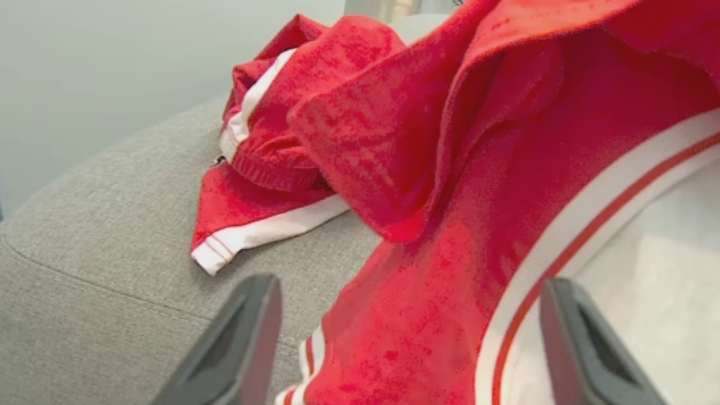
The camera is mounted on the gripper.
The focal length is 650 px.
In this image, the depth of the hanging garment seen at (601,72) is roughly 20 cm.
The spot at (142,238) appears at a camera distance of 38 cm.
The spot at (142,238) and the hanging garment seen at (601,72) are 28 cm apart.
